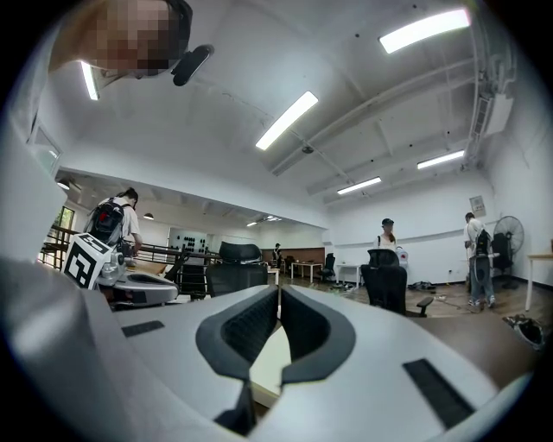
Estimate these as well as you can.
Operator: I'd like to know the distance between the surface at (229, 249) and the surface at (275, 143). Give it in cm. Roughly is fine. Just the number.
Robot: 283
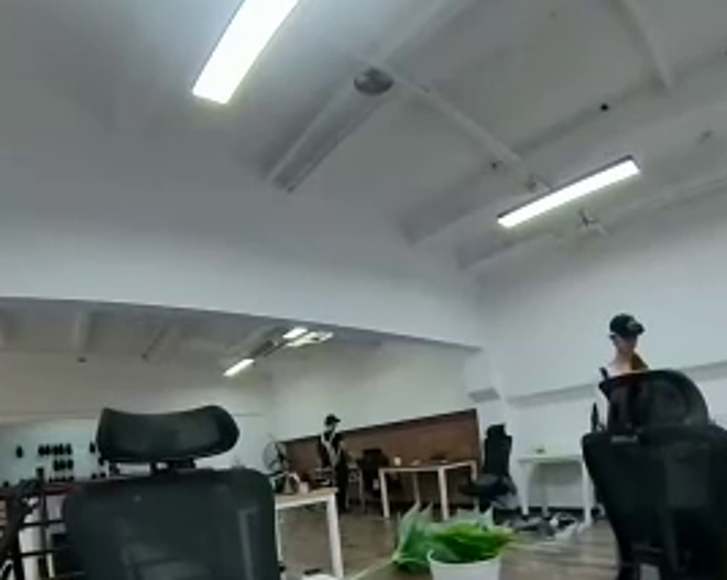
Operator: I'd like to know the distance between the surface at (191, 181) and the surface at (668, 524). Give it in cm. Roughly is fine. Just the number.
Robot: 358
